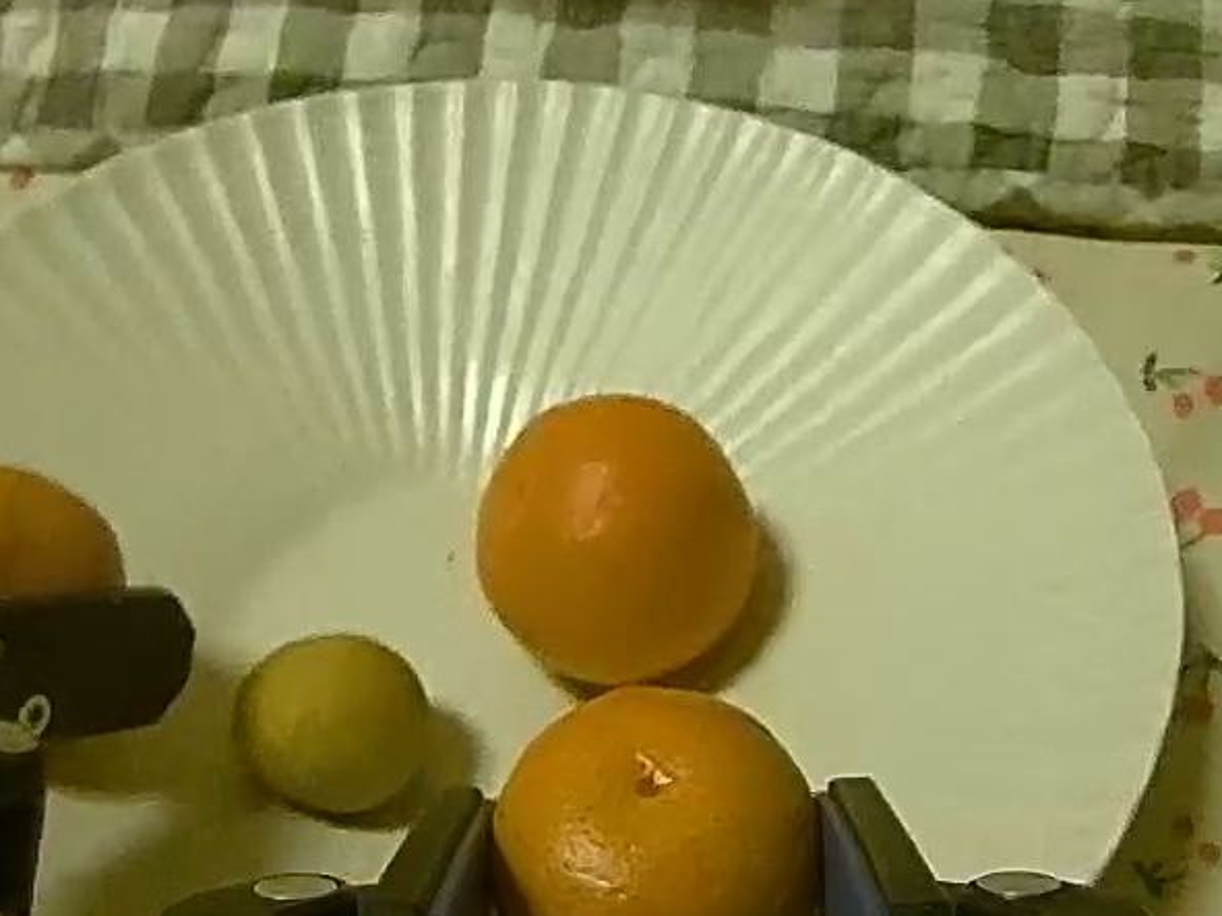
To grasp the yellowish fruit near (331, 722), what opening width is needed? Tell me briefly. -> To fit around the yellowish fruit near (331, 722), the fingers should spread 1.1 inches.
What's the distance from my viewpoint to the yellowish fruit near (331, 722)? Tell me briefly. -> The yellowish fruit near (331, 722) has a depth from the camera of 8.3 inches.
